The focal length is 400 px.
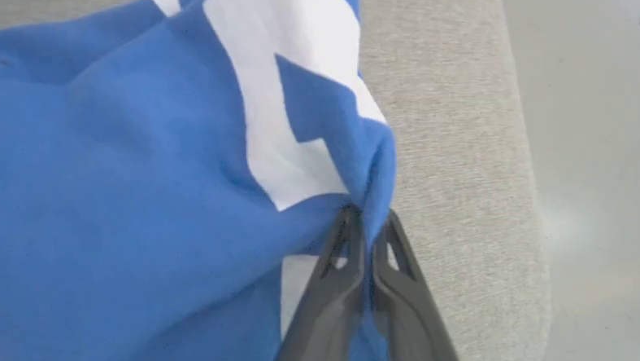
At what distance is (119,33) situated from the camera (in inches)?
5.41

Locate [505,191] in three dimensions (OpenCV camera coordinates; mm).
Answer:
(106, 6, 220)

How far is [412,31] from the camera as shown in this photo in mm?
209

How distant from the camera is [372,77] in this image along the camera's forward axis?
7.79 inches

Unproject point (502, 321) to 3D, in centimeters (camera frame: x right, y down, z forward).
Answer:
(10.2, 7.8, 21.5)

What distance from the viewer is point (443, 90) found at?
0.696 ft

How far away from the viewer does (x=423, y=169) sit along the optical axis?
0.669 feet

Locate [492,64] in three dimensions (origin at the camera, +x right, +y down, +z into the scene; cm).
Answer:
(10.0, -6.7, 22.4)

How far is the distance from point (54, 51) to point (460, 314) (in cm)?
20.9

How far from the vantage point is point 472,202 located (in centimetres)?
21.2

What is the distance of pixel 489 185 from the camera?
0.217 meters

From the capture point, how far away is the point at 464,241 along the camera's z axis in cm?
20.9

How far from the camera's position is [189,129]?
0.120 m
